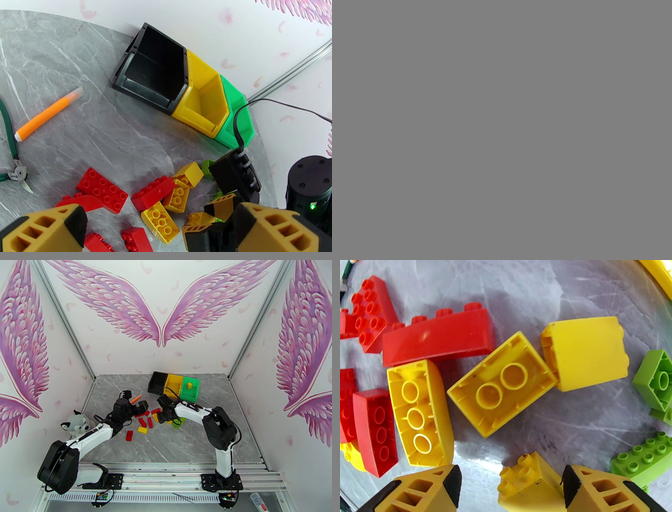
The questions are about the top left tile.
my fingertips and the orange marker at (48,114), less than 10 centimeters apart? Reply YES or NO.
NO.
